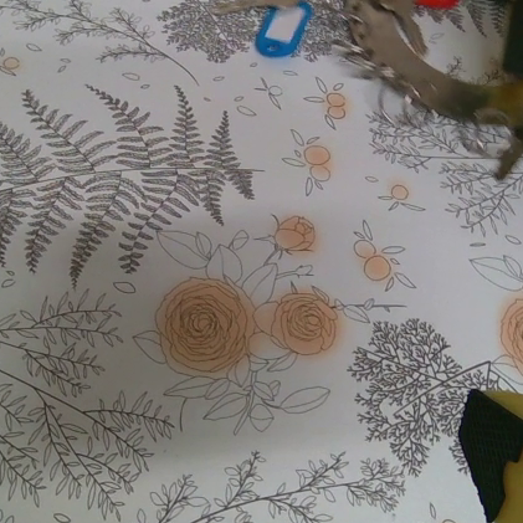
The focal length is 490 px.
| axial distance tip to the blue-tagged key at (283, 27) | 220 mm |
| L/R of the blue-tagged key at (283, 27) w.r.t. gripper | Right |
